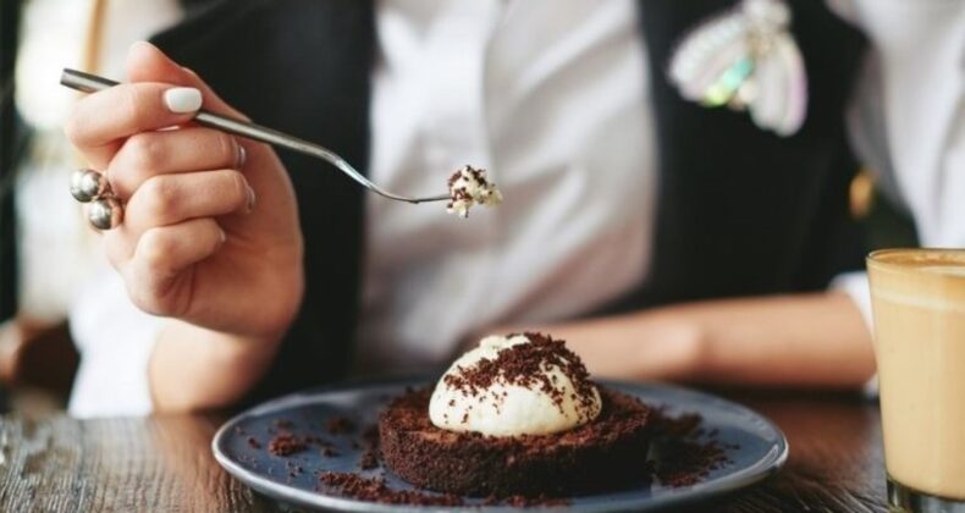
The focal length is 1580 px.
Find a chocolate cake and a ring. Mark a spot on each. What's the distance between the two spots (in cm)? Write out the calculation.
Chocolate cake: at (518, 454), depth ≈ 56.5 cm
Ring: at (97, 198), depth ≈ 61.9 cm
Difference across the image ≈ 18.8 cm
Depth difference = 61.9 - 56.5 = 5.4 cm
Distance = √(difference across the image² + depth difference²) = √(18.8² + 5.4²) = 19.6 cm
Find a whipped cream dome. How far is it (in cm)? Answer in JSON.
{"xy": [514, 389], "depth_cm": 59.0}
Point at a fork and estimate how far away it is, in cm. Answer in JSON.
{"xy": [254, 134], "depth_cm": 61.6}
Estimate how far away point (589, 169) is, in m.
0.865
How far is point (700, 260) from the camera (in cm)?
89.3
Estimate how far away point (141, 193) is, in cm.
61.2
